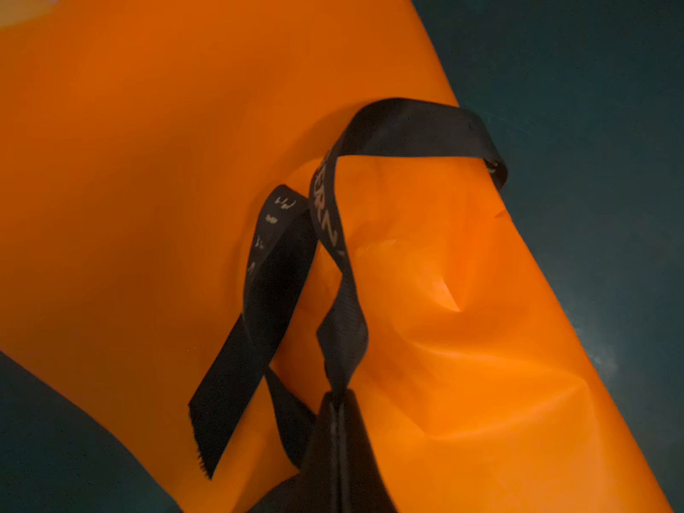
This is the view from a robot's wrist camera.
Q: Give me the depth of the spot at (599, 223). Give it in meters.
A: roughly 0.15 m
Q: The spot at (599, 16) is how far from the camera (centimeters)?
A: roughly 15 cm
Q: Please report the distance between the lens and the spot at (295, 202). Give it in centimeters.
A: roughly 13 cm
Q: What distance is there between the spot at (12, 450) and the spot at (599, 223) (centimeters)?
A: roughly 35 cm
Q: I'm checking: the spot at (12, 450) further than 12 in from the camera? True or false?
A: false
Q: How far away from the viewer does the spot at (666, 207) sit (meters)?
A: roughly 0.15 m
